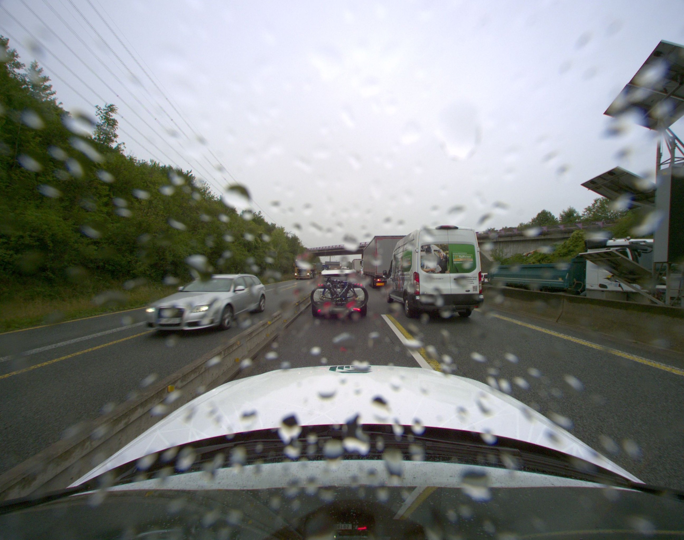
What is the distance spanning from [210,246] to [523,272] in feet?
86.3

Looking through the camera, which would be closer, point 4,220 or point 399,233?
point 4,220

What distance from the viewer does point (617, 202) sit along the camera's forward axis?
301 inches

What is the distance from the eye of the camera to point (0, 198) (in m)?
12.2

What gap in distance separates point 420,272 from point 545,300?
4.21 m

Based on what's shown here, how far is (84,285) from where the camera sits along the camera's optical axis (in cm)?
1247

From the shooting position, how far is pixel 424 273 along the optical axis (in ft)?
23.5

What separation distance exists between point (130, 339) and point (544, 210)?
76.0 m

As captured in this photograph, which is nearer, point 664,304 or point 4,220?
point 664,304

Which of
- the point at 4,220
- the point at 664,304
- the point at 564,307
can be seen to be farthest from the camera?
the point at 4,220

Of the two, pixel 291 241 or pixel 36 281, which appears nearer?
pixel 36 281

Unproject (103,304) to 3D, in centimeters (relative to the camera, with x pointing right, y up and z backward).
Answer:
(-995, -146, -1046)

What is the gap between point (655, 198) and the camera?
5.79 meters

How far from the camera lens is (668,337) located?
477cm

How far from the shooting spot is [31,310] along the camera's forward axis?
8.29m

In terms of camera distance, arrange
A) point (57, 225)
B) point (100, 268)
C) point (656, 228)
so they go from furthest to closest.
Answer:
1. point (100, 268)
2. point (57, 225)
3. point (656, 228)

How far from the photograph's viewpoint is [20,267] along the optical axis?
1080 centimetres

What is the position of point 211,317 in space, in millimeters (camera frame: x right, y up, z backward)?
(-3867, -1386, -7333)

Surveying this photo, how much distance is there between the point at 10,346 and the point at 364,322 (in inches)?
306

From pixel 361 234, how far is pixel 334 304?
1174 cm

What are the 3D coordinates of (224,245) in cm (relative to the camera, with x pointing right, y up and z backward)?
(-1210, 226, -2537)

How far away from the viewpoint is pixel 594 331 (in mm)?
6120

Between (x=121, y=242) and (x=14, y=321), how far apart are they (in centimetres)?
889
